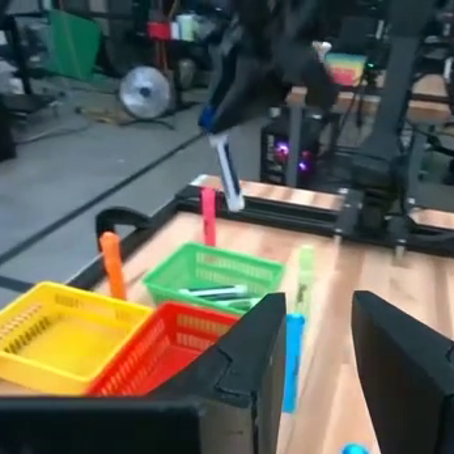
Horizontal and vertical move so the jaws point at the blue-capped marker @ x=355, y=450, in cm? Format: JSON Use signs: + is right and up. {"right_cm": 3.5, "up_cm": -16.2}
what's the forward distance to the light-blue marker @ x=300, y=322 from the fingertips along the approach axis
Report lengths in cm. Format: JSON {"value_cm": 23.5}
what's the forward distance to the green marker @ x=305, y=253 from the fingertips along the approach axis
Report lengths in cm. Format: JSON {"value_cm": 35.3}
